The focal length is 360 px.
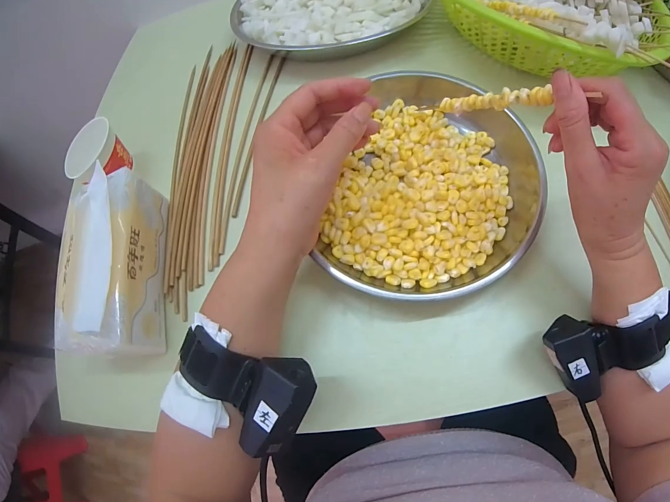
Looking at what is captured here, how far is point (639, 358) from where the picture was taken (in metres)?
0.172

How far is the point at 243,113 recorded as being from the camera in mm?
357

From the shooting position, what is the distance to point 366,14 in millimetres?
352

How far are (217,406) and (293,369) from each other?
6.1 centimetres

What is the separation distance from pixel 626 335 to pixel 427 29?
15.66 inches

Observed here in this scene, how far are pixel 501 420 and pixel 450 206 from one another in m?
0.354

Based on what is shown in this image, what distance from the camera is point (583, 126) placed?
15.3 cm

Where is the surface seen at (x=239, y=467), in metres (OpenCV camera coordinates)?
(-0.076, 0.143, 0.210)

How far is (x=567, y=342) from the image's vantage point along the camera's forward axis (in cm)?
20.0

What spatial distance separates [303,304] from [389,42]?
1.016 feet

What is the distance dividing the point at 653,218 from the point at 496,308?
214 millimetres

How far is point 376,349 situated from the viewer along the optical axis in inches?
10.67

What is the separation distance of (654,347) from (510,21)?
29.3cm

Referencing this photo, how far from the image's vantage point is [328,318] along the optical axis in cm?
28.3

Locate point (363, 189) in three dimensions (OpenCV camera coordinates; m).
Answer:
(0.023, -0.051, 0.298)

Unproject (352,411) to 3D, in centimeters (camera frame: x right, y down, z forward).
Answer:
(0.8, 12.4, 26.2)

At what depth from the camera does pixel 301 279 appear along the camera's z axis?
0.294 meters

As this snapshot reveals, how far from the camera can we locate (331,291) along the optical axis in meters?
0.288
